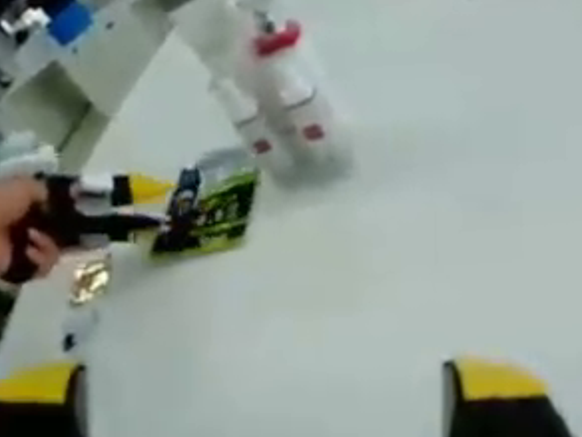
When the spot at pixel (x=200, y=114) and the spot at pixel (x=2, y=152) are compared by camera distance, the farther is the spot at pixel (x=200, y=114).
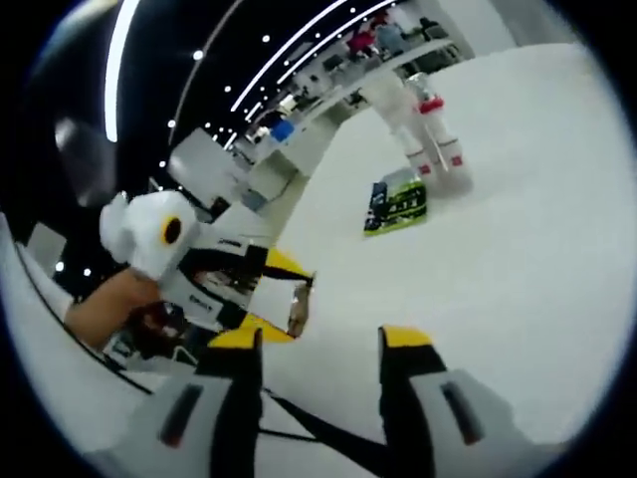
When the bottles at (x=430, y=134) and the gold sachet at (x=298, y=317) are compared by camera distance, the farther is the bottles.
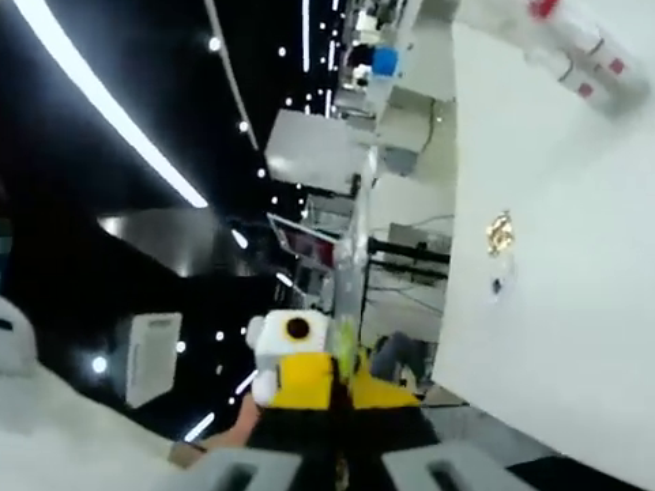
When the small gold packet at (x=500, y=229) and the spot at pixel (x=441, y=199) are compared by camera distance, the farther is the spot at pixel (x=441, y=199).
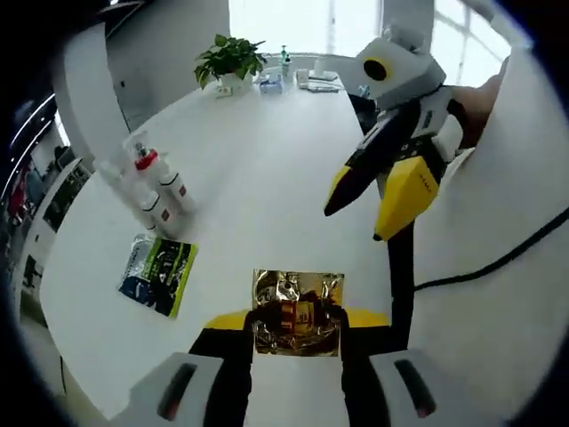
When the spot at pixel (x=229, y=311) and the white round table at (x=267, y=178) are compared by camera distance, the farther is the white round table at (x=267, y=178).
